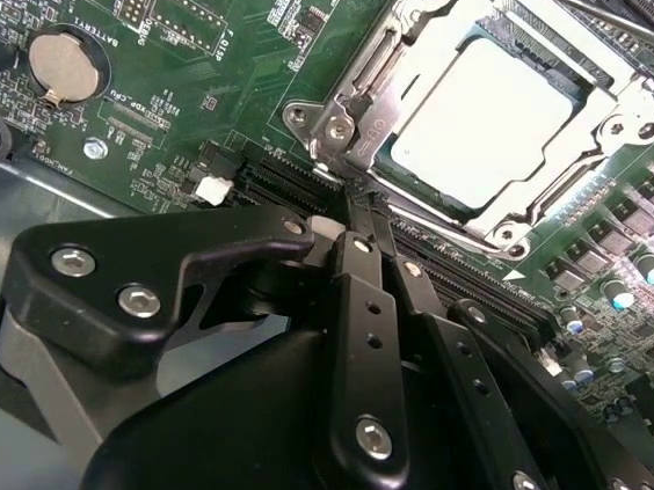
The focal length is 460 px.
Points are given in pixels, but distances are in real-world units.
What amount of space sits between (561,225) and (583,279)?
0.084 ft

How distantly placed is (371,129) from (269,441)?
0.327 ft

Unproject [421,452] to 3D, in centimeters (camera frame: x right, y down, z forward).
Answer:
(1.5, 3.3, 7.3)

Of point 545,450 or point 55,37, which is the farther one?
point 55,37

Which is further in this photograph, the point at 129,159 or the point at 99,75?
the point at 129,159

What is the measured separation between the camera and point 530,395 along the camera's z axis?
0.098 m

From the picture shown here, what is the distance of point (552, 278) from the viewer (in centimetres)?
17.1

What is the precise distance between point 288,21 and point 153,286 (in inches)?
3.55

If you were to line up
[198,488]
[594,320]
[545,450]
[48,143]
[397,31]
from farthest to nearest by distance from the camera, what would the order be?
1. [594,320]
2. [48,143]
3. [397,31]
4. [545,450]
5. [198,488]

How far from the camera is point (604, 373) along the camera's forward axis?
0.684 feet

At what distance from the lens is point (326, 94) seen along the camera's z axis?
0.459 ft

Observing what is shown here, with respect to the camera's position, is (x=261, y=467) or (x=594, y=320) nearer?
(x=261, y=467)

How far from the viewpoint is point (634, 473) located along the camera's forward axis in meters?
0.084

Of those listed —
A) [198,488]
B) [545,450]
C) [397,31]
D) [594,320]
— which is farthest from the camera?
[594,320]

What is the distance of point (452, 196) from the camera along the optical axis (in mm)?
149

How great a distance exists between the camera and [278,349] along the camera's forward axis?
0.081 meters

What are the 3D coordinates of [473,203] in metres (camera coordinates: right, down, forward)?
(0.048, -0.014, 0.151)

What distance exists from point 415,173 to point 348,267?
52 mm

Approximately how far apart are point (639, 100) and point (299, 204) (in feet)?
0.360

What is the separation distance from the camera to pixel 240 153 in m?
0.141

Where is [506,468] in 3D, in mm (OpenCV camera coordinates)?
(26, 33, 67)

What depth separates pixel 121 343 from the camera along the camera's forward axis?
6.4 cm

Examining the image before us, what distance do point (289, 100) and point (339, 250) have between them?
5.5cm
